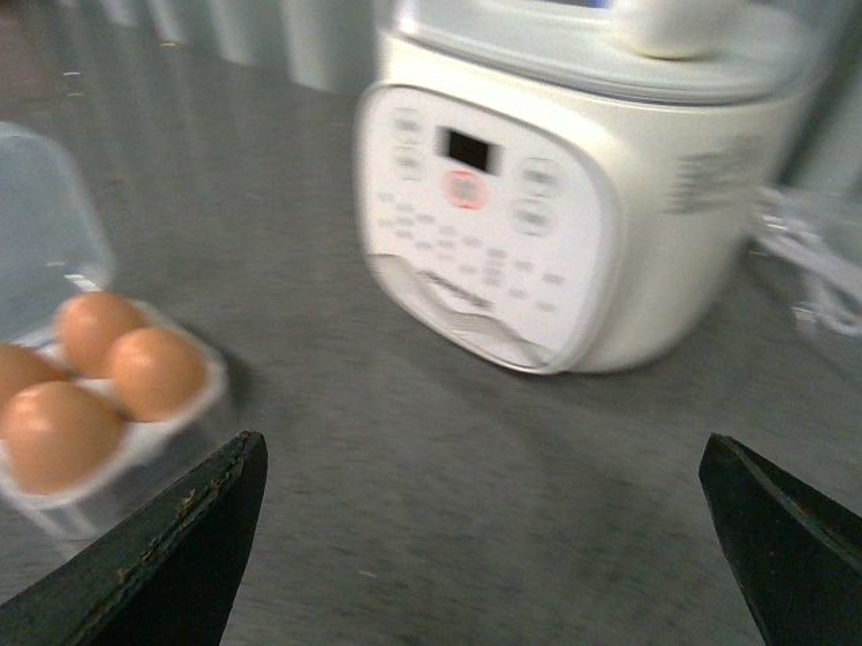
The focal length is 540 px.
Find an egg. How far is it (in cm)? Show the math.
Position in the image: (61, 429)
Endpoints: (36, 385), (84, 480)
Size in pixels = √((84 - 36)² + (480 - 385)²) = 106 px
Real size ≈ 4.5 cm
Distance = focal length · real size / size in pixels = 540 · 4.5 / 106 = 22.9 cm
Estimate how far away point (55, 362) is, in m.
0.265
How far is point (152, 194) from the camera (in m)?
0.484
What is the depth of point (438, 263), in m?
0.283
